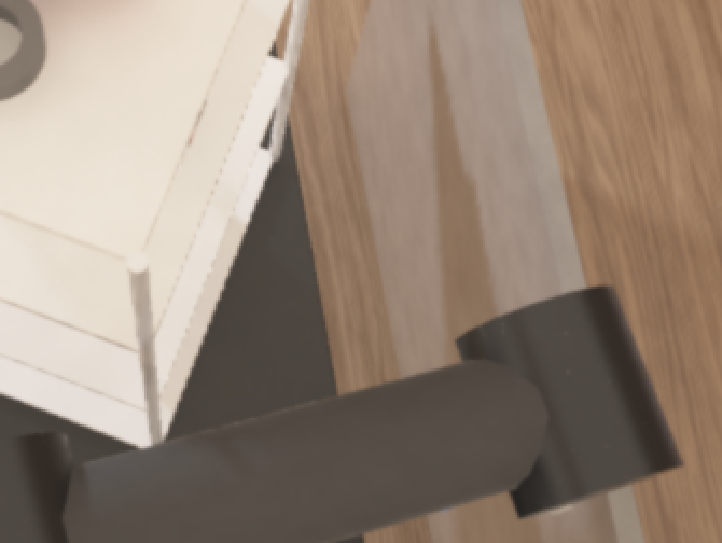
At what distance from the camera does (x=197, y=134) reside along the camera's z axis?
0.98 metres

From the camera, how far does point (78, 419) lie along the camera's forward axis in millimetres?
1382

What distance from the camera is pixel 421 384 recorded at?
97.4cm

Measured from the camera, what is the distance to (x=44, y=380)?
1.39 meters

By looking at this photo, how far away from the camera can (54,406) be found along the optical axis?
138.2cm
